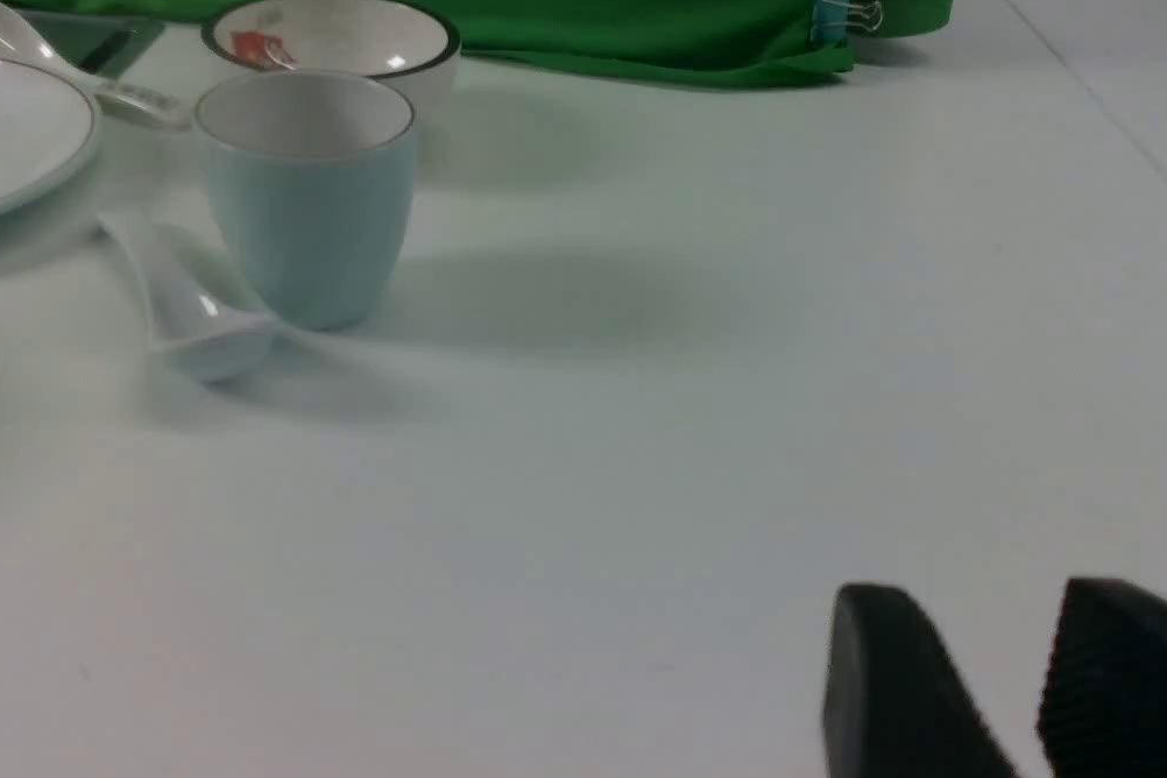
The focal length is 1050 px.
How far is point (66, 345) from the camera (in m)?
0.36
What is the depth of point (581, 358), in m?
0.39
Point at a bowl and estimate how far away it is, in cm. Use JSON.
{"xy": [372, 36], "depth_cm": 51.0}
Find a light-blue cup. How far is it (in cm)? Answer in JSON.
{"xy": [304, 133], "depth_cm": 38.8}
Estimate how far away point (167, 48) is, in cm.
57.6
